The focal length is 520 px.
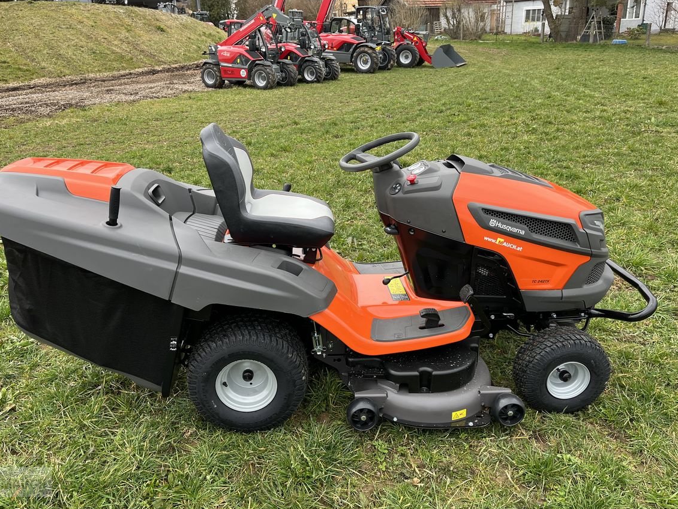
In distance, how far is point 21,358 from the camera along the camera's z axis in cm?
288

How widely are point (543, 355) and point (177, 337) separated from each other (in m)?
1.61

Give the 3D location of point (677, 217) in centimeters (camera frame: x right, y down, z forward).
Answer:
(281, -31, 436)

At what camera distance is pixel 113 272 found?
205 cm

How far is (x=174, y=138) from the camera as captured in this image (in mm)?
8319

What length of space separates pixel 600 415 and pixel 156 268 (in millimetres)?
2097

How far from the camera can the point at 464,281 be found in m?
2.44

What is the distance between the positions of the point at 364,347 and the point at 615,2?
36.9 m

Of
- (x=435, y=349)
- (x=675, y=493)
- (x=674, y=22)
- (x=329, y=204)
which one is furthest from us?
(x=674, y=22)

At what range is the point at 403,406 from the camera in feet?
7.54

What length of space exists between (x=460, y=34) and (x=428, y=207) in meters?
32.1

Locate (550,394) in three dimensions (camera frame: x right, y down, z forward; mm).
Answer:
(975, 643, 2415)

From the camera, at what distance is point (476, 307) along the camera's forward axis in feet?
7.94

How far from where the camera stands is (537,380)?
2350mm

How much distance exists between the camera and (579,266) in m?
2.31

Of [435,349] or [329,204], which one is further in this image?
[329,204]

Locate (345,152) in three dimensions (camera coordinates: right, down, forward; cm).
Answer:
(8, -134, 679)

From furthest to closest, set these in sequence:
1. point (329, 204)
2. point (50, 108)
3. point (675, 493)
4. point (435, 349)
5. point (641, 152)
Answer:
1. point (50, 108)
2. point (641, 152)
3. point (329, 204)
4. point (435, 349)
5. point (675, 493)

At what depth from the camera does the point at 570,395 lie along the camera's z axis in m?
2.44

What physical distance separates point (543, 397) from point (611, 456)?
34 cm

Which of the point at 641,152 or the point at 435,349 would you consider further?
the point at 641,152

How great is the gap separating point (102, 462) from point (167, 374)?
0.45 metres

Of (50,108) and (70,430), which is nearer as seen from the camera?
(70,430)
